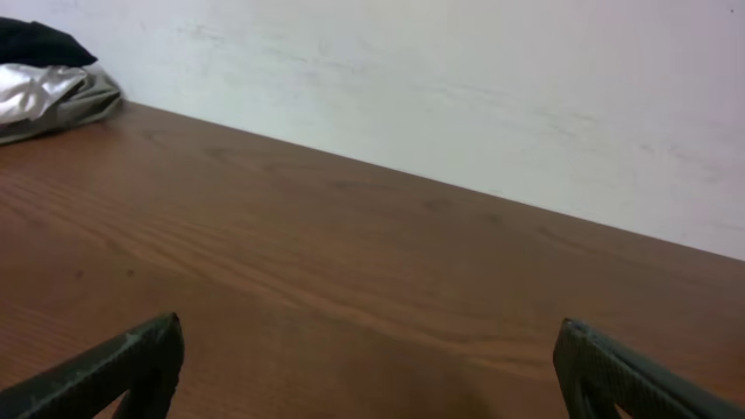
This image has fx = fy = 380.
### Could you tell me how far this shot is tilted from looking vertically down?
60°

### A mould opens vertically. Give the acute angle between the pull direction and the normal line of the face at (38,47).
38°

